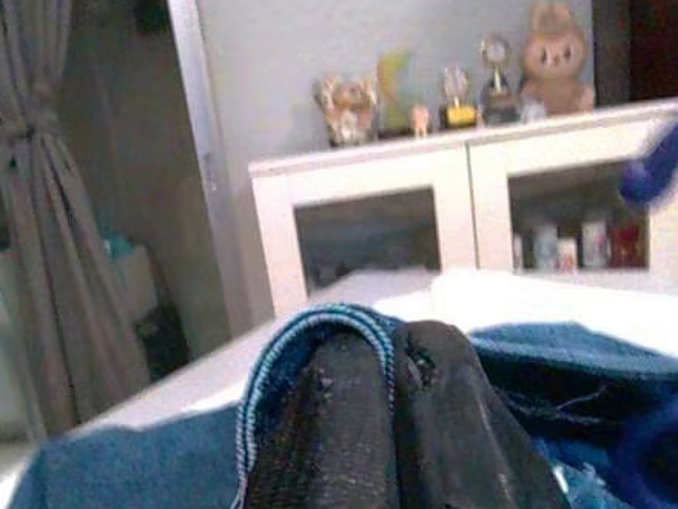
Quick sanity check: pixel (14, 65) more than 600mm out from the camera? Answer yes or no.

yes

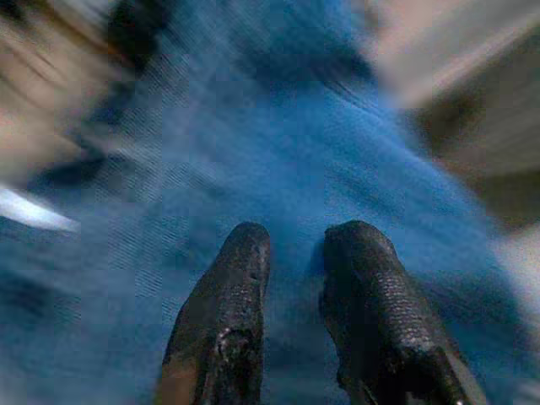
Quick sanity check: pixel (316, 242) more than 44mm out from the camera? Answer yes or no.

yes

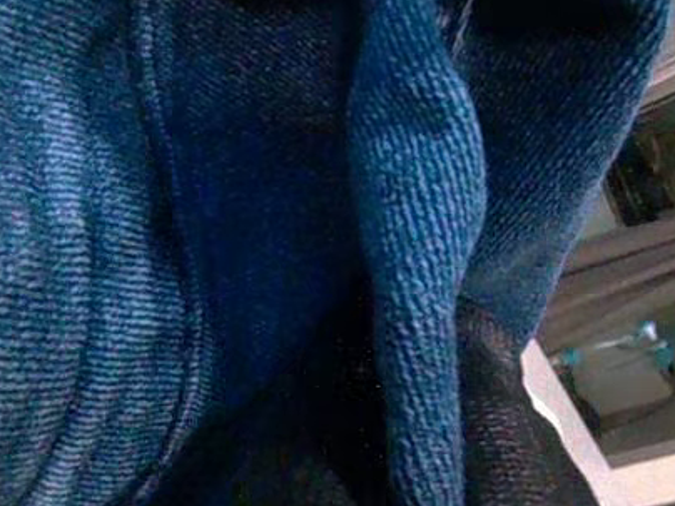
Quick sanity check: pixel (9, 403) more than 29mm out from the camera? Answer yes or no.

yes

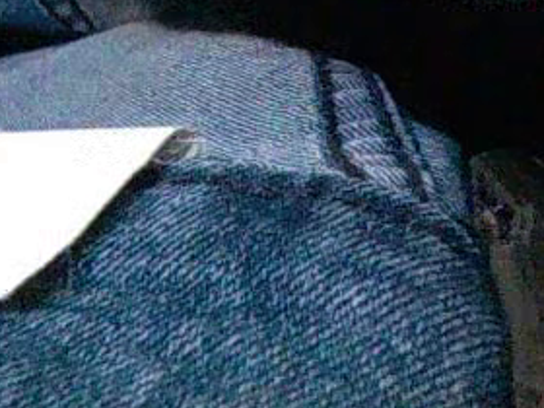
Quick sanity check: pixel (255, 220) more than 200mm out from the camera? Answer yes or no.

no

